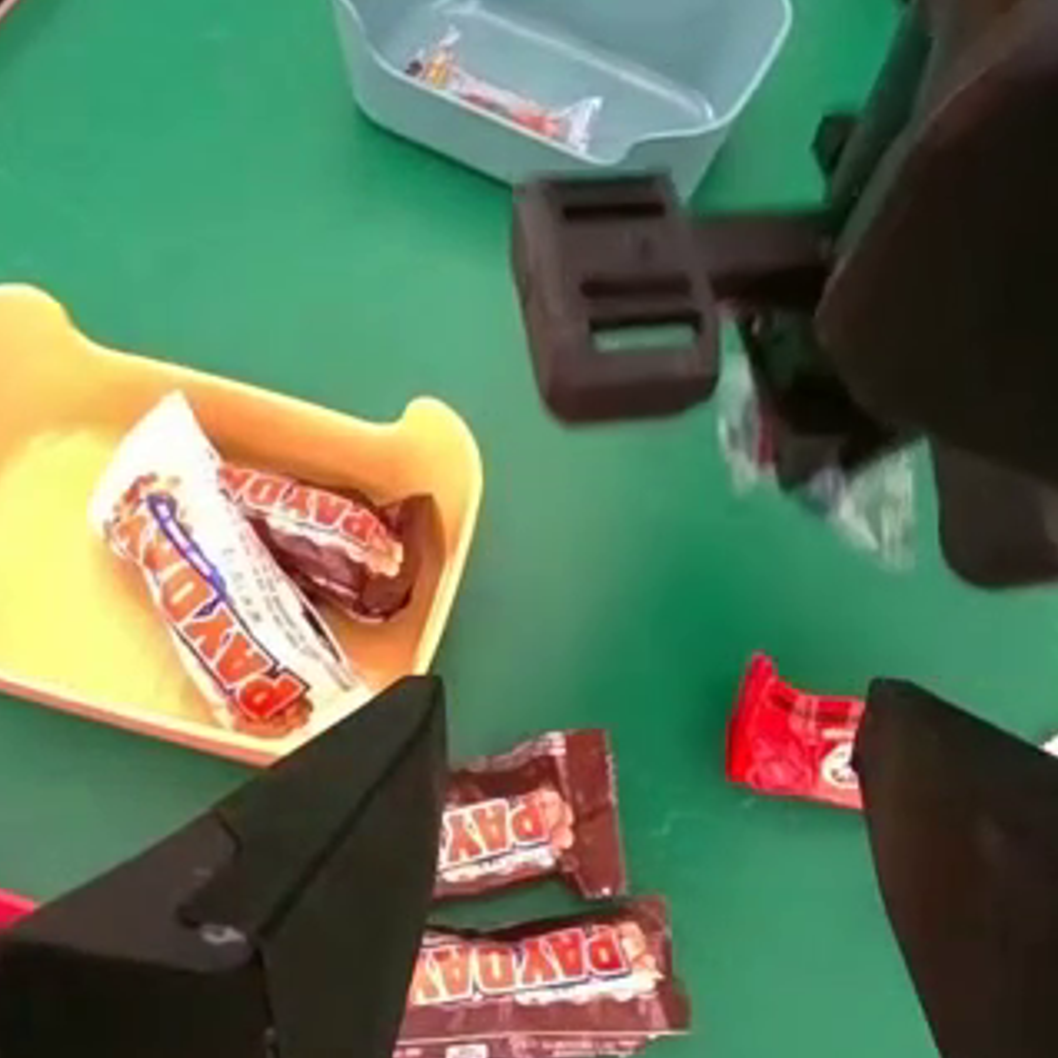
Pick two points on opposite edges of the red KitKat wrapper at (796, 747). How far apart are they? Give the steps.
Physical size ≈ 3.0 cm
Endpoints: (788, 797), (807, 692)
Apparent size = √((807 - 788)² + (797 - 692)²) = 107 px
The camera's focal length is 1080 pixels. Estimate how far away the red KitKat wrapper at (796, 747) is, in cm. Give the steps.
Distance = focal length × physical size / apparent size = 1080 × 3.0 / 107 = 30.3 cm
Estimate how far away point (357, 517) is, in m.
0.31
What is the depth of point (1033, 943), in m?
0.07
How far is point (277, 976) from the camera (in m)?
0.06
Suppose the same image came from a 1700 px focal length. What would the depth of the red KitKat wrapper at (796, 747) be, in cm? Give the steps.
Distance = focal length × physical size / apparent size = 1700 × 3.0 / 107 = 47.7 cm
